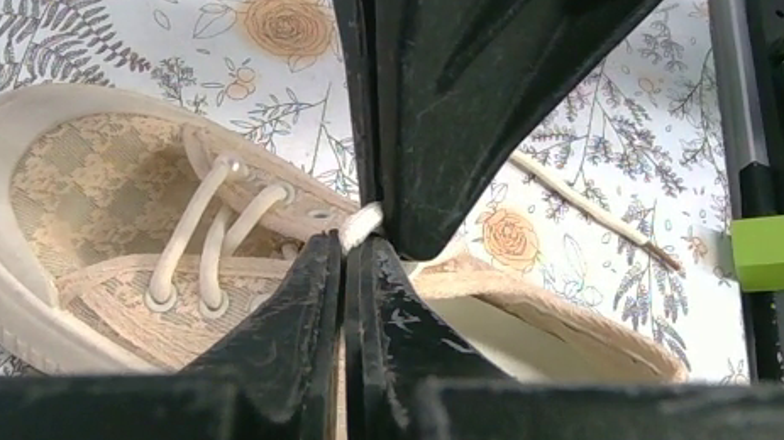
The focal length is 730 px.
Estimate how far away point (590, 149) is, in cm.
35.5
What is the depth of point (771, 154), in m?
0.384
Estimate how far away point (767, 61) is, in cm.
41.6
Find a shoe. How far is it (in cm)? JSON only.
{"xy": [114, 222], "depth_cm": 23.3}
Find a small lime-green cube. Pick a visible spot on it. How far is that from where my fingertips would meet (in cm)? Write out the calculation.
Where the fingertips would meet: at (353, 253), depth ≈ 14.9 cm
Small lime-green cube: at (762, 237), depth ≈ 33.1 cm
Ahead = object depth − fingertip depth = 33.1 − 14.9 = 18.2 cm
Right of the fingertips ≈ 18.5 cm
Down from the fingertips ≈ 1.6 cm
Distance = √(ahead² + right² + down²) = √(18.2² + 18.5² + 1.6²) = 26.0 cm
